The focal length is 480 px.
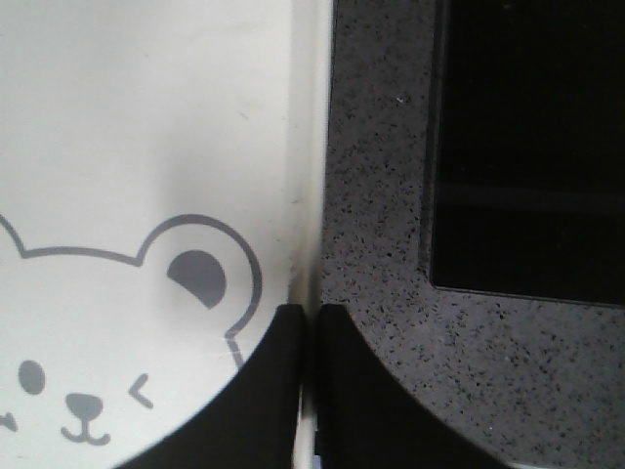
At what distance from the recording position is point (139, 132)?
0.461 feet

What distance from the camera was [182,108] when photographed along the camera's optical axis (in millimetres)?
139

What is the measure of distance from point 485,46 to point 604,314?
0.155 m

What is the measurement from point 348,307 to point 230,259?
0.147 m

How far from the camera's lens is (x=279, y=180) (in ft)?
0.452

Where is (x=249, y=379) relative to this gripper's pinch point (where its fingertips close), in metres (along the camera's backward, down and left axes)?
(0.038, -0.003, 0.011)

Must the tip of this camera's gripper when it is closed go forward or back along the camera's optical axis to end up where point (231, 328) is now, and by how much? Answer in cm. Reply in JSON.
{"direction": "forward", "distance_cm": 2.4}

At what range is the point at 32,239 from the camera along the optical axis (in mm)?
147

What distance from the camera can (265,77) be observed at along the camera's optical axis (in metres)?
0.137

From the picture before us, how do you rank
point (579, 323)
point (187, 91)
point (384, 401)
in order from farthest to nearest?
point (579, 323)
point (187, 91)
point (384, 401)

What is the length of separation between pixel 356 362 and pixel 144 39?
0.106 metres

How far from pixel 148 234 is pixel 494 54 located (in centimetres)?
20.6

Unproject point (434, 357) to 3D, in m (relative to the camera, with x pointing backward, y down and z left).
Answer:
(-0.273, 0.078, -0.069)

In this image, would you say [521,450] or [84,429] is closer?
[84,429]

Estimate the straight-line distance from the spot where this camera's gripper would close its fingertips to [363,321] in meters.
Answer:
0.162

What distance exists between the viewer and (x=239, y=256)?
0.465 ft

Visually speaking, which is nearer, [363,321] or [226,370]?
[226,370]

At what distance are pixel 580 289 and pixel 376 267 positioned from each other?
10.4cm

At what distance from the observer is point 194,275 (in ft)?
0.471

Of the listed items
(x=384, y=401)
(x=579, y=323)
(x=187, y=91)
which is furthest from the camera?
(x=579, y=323)

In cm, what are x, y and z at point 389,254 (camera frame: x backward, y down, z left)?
(-27.3, 2.0, -4.4)

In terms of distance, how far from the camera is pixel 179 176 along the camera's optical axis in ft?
0.462

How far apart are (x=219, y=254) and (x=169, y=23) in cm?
6.7

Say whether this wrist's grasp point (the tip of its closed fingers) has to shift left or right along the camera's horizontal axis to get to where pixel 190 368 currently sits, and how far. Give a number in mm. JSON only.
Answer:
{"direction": "left", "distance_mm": 36}

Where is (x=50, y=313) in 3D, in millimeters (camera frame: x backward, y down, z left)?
(-148, 29, 79)

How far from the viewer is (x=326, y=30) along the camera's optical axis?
0.135m

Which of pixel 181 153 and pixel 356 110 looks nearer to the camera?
pixel 181 153
